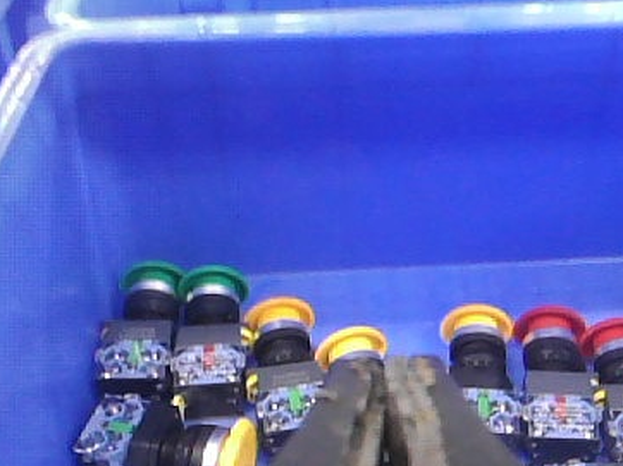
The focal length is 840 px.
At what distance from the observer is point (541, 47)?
0.412 m

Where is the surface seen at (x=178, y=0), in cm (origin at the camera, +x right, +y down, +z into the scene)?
(-10.7, -18.8, 69.5)

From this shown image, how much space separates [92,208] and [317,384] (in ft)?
0.474

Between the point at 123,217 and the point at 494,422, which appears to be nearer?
the point at 494,422

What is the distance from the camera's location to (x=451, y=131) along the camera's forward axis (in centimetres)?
44.2

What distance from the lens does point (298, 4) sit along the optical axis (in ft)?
2.384

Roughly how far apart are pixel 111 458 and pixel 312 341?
0.412 ft

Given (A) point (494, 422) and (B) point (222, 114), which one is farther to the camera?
(B) point (222, 114)

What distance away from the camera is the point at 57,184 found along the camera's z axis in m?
0.393

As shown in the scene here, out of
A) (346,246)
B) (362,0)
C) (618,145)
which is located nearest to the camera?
(618,145)

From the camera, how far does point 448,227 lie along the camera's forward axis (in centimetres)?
48.4

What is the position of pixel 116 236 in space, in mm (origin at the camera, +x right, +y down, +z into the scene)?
(-103, 2, 459)

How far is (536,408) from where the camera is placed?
1.287 ft

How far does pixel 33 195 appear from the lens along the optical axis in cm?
36.4

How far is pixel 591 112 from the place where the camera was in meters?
0.438

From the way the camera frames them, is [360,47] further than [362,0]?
No

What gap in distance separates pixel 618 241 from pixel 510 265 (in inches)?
2.60

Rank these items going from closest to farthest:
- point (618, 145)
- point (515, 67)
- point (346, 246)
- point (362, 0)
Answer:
point (515, 67)
point (618, 145)
point (346, 246)
point (362, 0)

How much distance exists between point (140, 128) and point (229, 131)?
0.145 ft

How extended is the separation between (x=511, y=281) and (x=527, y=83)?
12.5 centimetres

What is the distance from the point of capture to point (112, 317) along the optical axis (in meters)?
0.457

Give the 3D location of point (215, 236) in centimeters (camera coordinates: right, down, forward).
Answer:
(-5.3, 0.2, 48.0)

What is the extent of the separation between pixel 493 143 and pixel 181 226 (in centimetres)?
17.7
